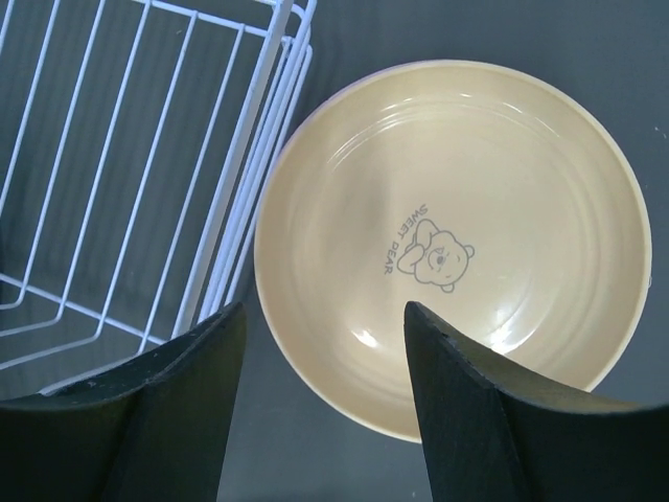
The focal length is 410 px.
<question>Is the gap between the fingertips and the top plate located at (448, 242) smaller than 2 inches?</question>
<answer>no</answer>
